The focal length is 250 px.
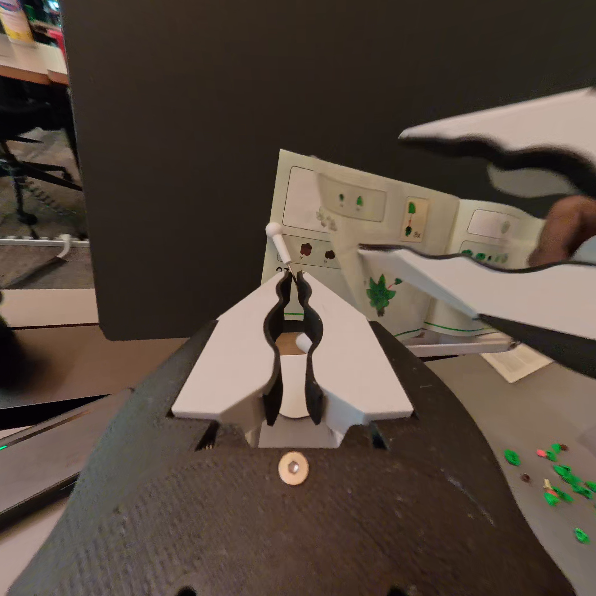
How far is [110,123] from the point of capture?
111 millimetres

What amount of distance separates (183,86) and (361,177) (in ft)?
0.331

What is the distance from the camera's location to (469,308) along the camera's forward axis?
10.6cm

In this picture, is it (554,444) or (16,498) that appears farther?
(554,444)

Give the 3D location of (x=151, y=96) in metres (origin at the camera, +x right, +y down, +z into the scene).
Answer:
(-0.065, -0.090, 0.112)

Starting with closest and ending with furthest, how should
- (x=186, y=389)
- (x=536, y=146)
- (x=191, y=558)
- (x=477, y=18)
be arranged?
1. (x=191, y=558)
2. (x=186, y=389)
3. (x=536, y=146)
4. (x=477, y=18)

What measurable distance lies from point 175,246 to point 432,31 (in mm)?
180

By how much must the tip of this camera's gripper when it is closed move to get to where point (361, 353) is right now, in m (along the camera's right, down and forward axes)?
(0.021, 0.033, -0.071)

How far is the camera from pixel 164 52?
0.108m

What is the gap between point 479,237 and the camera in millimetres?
192

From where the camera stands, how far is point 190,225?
0.134m

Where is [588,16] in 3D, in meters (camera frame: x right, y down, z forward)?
(0.181, -0.175, 0.156)

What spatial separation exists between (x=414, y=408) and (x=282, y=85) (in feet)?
0.498

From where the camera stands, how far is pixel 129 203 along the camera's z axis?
0.123 meters

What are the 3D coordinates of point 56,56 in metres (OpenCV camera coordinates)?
(-1.086, -1.088, 1.125)

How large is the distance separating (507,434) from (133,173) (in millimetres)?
475

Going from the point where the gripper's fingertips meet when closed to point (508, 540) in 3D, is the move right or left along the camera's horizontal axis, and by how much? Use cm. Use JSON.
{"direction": "right", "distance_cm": 3.7}

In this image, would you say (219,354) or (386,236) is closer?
(219,354)

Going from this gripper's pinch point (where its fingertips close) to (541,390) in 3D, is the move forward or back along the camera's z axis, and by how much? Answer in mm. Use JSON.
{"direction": "forward", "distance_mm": 248}

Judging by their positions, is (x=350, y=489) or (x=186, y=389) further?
(x=186, y=389)

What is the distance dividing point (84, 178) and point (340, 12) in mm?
144

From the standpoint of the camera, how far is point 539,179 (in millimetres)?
119

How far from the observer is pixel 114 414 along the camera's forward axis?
0.222 meters

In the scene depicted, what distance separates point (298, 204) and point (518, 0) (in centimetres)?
16.7

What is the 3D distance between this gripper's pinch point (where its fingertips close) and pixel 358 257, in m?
0.043

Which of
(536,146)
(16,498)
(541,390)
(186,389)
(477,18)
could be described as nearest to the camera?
(186,389)

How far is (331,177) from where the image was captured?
0.146 metres
